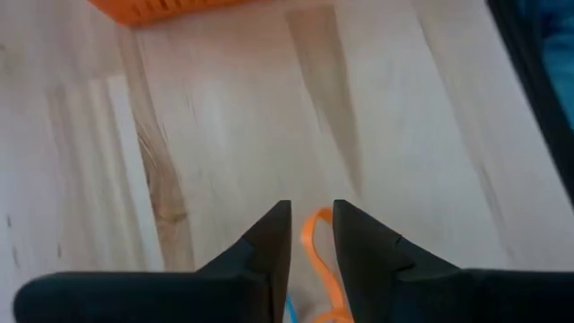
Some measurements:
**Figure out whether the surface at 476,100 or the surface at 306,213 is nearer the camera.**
The surface at 306,213

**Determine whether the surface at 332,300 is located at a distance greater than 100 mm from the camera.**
Yes

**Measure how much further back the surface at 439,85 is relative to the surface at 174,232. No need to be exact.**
31 mm

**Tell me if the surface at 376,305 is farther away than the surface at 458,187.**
No

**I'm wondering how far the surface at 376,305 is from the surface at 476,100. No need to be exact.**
159 mm

